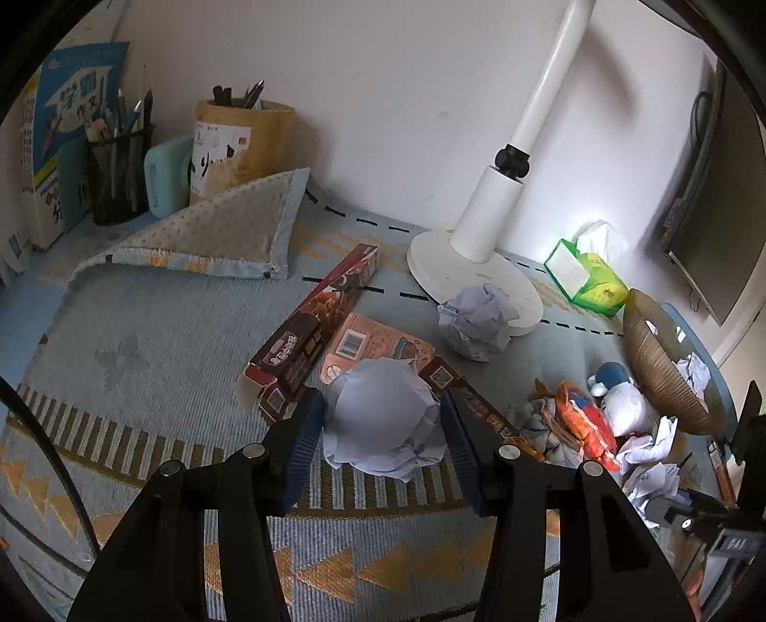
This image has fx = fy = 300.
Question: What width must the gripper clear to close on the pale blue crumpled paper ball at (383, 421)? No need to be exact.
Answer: 45 millimetres

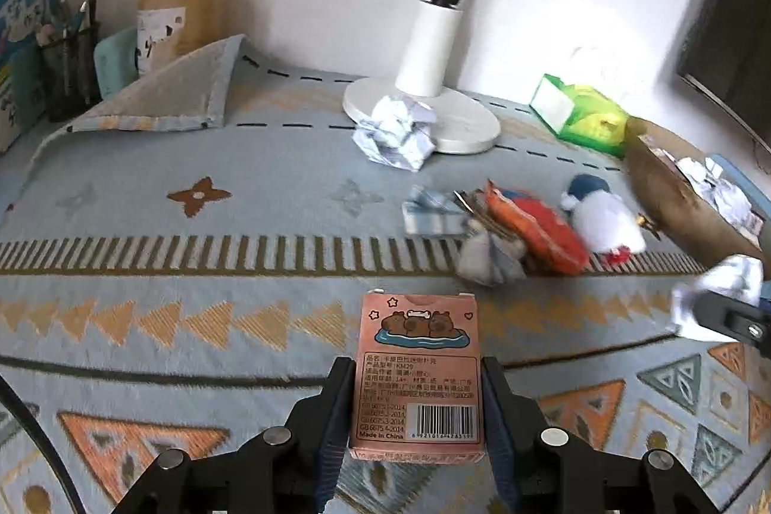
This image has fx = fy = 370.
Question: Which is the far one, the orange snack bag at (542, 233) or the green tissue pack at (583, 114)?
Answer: the green tissue pack

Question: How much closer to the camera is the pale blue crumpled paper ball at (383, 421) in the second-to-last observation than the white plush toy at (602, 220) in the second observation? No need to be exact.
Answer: 130 millimetres

